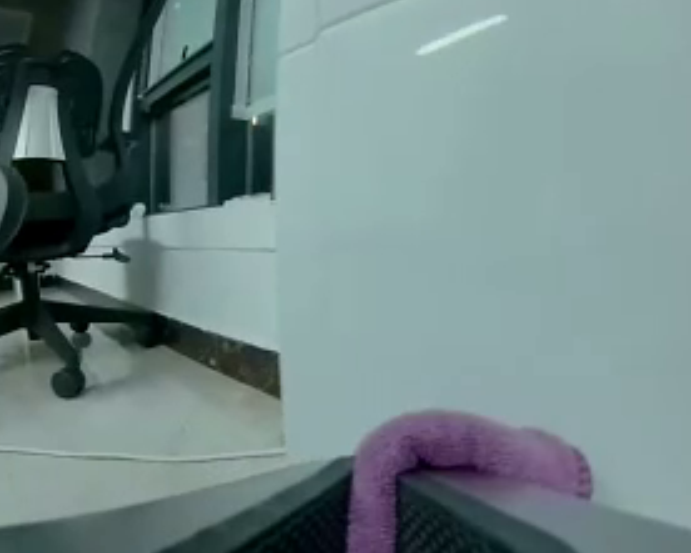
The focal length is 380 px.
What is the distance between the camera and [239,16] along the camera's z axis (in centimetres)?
123.1

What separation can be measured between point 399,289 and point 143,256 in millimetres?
1167

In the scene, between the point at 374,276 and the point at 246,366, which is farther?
the point at 246,366

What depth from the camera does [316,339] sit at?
5.90 inches

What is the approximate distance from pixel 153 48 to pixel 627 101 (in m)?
2.359

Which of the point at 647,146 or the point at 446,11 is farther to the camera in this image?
the point at 446,11

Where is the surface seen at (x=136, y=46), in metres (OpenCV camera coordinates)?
(-0.523, -0.559, 0.790)

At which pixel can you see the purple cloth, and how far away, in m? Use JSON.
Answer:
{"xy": [431, 461], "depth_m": 0.093}

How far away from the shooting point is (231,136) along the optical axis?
1.274m

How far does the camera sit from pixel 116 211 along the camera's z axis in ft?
2.697

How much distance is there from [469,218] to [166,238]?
1.031m

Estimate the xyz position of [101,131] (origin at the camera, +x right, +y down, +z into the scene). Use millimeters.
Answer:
(-597, -346, 810)

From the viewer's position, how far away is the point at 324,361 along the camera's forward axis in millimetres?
148

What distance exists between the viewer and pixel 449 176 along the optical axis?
105mm

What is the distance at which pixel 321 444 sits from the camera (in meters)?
0.154

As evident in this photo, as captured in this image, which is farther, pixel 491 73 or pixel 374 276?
pixel 374 276

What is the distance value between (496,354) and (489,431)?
0.071 ft

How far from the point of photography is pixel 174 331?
99.9cm
